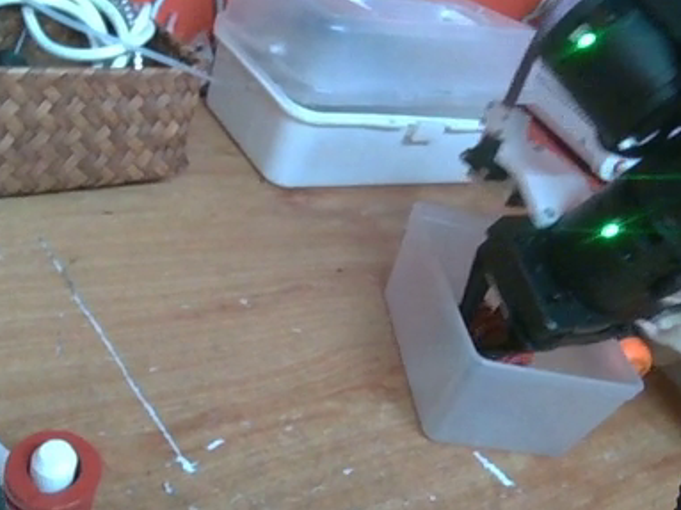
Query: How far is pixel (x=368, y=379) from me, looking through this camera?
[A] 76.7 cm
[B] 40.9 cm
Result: B
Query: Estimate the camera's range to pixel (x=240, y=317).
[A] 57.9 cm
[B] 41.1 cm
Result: B
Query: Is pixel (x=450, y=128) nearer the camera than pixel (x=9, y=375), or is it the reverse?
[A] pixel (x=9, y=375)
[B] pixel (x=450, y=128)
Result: A
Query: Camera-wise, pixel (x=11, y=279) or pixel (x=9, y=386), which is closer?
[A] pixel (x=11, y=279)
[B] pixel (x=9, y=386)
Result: B
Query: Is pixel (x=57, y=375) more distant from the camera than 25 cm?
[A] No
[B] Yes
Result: B
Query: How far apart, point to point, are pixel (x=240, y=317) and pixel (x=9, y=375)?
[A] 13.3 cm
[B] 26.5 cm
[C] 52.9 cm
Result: A
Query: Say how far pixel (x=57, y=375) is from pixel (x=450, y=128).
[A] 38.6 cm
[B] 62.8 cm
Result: A
